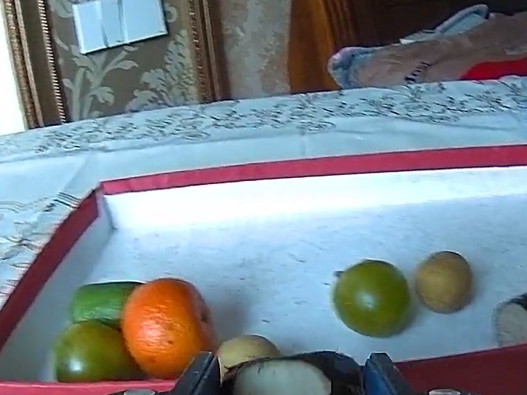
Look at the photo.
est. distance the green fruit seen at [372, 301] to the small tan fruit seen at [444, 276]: 3.7 cm.
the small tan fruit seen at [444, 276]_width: 2.7 cm.
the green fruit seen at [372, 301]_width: 3.4 cm.
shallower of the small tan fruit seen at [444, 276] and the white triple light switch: The small tan fruit.
